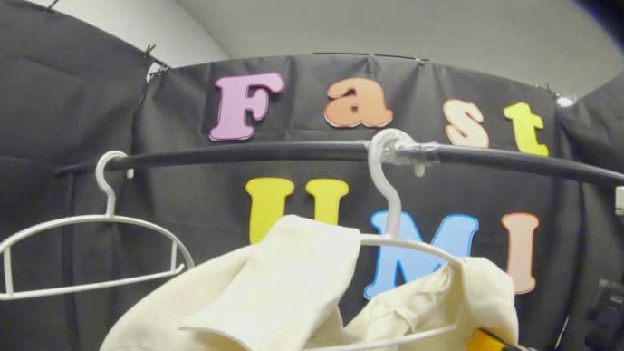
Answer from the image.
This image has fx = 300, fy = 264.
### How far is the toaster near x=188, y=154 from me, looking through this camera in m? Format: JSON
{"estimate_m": null}

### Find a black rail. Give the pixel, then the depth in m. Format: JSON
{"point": [303, 153], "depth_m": 0.269}

